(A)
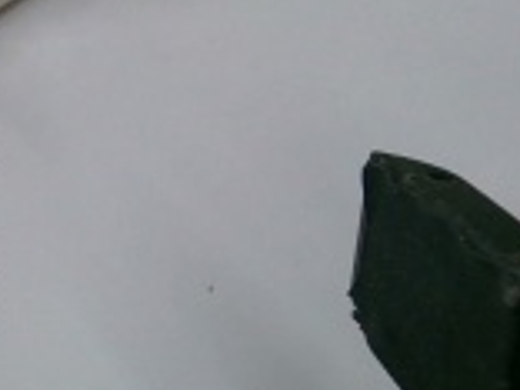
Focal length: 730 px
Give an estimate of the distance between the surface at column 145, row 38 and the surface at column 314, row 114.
3.5 in.
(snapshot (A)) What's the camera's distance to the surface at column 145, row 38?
12.3 in.
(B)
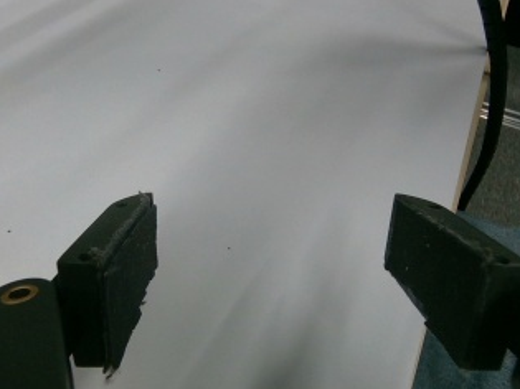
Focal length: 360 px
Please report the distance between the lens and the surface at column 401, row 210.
3.8 in.
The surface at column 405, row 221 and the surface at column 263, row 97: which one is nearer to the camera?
The surface at column 405, row 221.
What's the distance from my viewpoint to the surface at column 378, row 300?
5.9 in.
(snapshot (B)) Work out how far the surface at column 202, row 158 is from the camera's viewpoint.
7.5 in.
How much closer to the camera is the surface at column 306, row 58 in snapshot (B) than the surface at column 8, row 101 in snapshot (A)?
1.9 in.
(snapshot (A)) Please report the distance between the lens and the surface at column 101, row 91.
11.7 in.
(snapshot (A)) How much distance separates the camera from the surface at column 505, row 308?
3.0 in.
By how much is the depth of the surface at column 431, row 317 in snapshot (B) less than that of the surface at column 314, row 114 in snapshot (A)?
7.3 in.
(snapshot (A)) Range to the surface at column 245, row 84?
11.3 in.
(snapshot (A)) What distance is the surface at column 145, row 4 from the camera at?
12.9 in.
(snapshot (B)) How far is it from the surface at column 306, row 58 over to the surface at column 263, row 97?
2.1 in.
